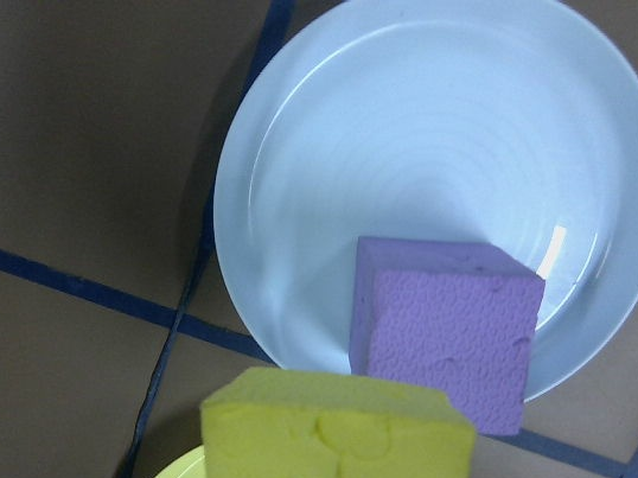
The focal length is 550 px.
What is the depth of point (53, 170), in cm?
24.9
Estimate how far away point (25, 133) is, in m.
0.24
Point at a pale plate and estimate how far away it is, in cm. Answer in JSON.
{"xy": [491, 121], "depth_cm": 23.1}
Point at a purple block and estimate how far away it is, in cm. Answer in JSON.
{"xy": [446, 311], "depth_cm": 19.1}
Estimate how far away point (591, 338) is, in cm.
23.9
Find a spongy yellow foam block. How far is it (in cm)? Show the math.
Location: (336, 471)
Edges: (206, 468), (469, 468)
Apparent size = 469 - 206 = 263 px
Real size ≈ 5.7 cm
Distance from the camera = focal length × real size / apparent size = 550 × 5.7 / 263 = 11.9 cm
